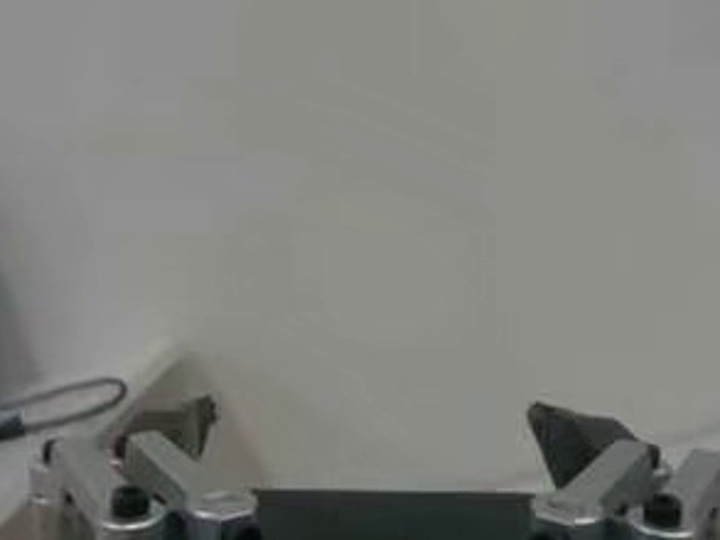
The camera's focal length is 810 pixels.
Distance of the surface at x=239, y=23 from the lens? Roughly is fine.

around 0.66 metres

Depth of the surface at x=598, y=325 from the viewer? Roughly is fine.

around 0.66 metres

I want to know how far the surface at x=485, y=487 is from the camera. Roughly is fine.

around 0.70 metres

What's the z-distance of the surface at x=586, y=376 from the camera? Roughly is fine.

around 0.67 metres

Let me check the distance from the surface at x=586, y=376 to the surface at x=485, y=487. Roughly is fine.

around 0.13 metres

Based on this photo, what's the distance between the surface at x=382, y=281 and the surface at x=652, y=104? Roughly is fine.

around 0.26 metres

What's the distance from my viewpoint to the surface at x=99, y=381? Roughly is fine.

around 0.63 metres

